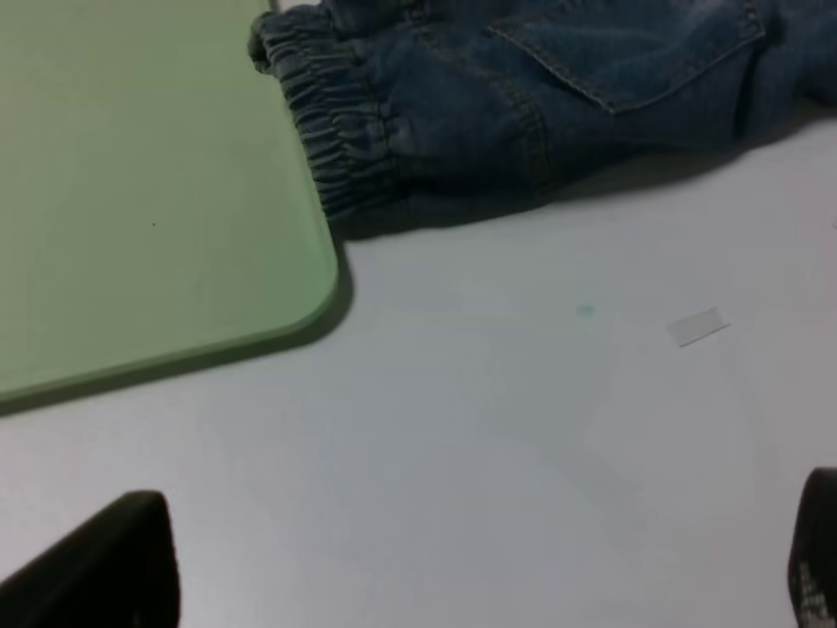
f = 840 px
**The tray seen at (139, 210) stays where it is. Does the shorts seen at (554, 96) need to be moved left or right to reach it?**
Left

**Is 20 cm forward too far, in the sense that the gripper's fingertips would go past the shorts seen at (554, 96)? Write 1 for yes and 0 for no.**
0

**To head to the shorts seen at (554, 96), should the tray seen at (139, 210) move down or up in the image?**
Up

